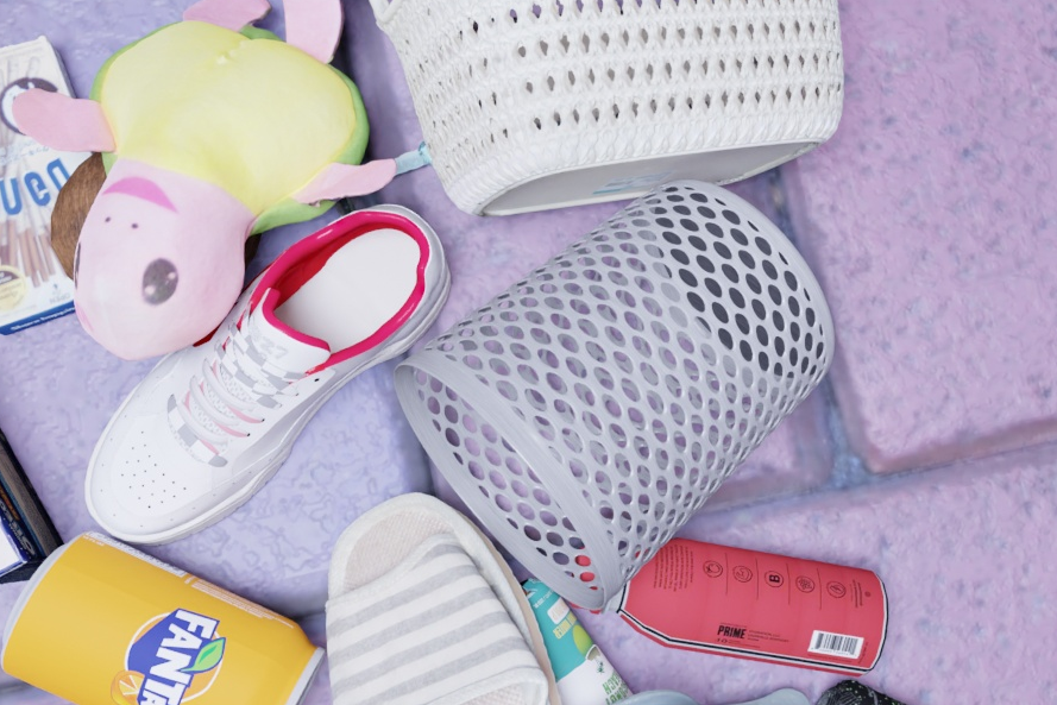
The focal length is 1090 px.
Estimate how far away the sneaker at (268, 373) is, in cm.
57.7
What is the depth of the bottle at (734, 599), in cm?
62.3
